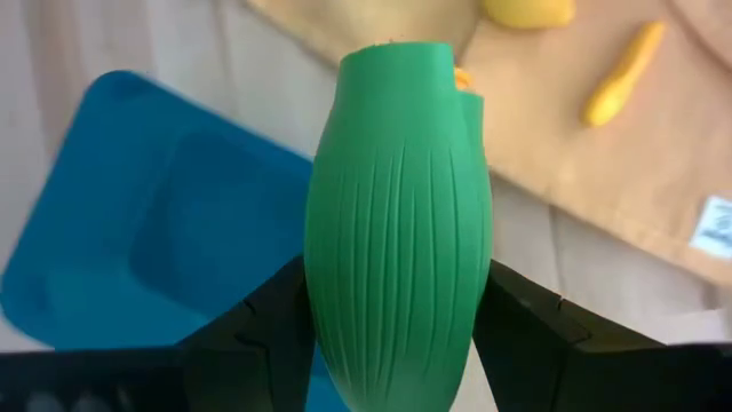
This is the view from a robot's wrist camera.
<question>Which one is more in the foreground, the surface at x=30, y=341 or the surface at x=356, y=214?</question>
<answer>surface at x=356, y=214</answer>
<question>If you measured straight from the surface at x=30, y=341 to the surface at x=459, y=201 with a ruler, what would you get in millimetres? Digits only.</question>
<answer>291</answer>
<question>Work out how far the surface at x=452, y=110 is from the camera's viewpoint. Report lengths in millimetres. Digits only.</question>
<answer>78</answer>
<question>What's the depth to the surface at x=468, y=332 in millimetres? Digits only.</question>
<answer>80</answer>
<question>Estimate how far from the lens the surface at x=699, y=296 is. Report lengths in millimetres. Digits only.</question>
<answer>210</answer>
<question>What's nearer the camera in this picture, the surface at x=459, y=201 or the surface at x=116, y=62?</question>
<answer>surface at x=459, y=201</answer>
